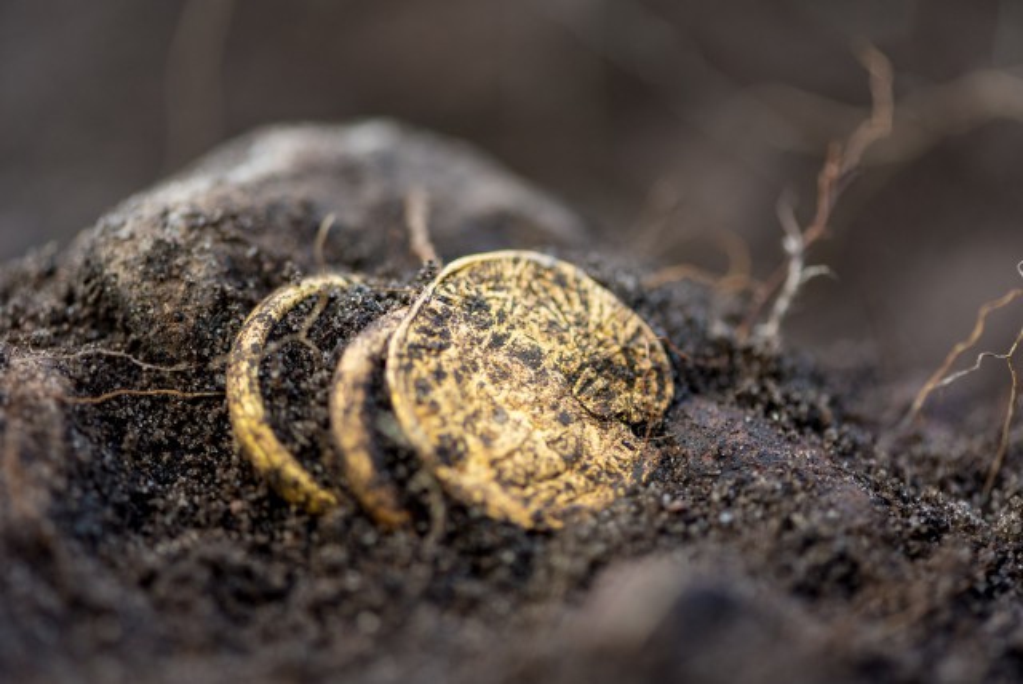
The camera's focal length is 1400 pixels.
the thin root at (825, 202) distance from lens (centimetres): 10.1
